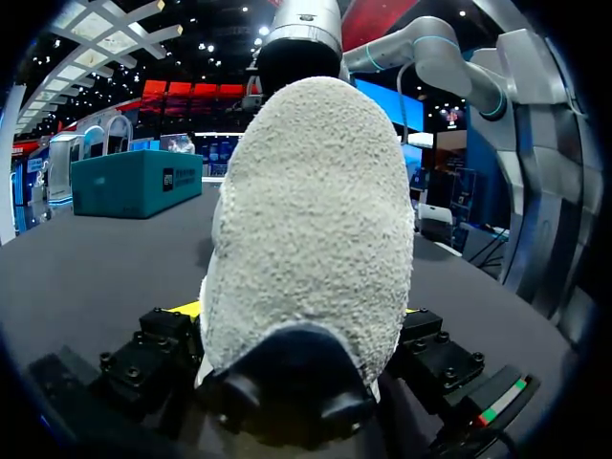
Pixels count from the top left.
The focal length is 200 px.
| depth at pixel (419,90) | 3117 millimeters |
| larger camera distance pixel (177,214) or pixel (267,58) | Pixel (177,214) |
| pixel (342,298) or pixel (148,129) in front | Pixel (342,298) |
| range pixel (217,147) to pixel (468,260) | 5436 millimeters |
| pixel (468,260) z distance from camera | 827 millimeters |
